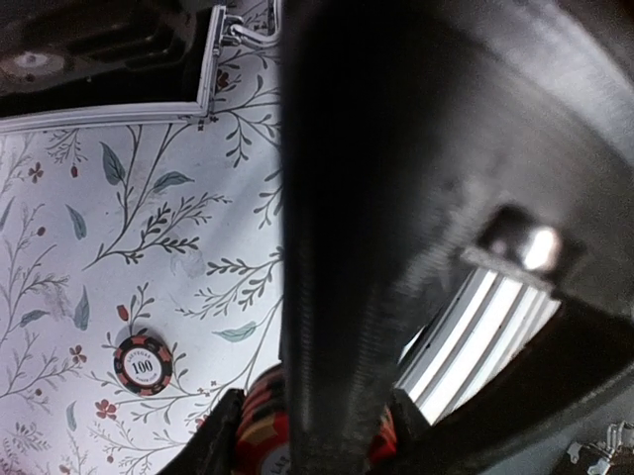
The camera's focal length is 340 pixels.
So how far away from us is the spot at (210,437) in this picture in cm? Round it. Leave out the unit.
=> 6
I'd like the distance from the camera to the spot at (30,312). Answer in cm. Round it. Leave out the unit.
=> 18
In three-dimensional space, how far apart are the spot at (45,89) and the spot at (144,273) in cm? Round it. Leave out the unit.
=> 14
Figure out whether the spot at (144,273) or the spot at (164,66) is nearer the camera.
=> spot at (164,66)
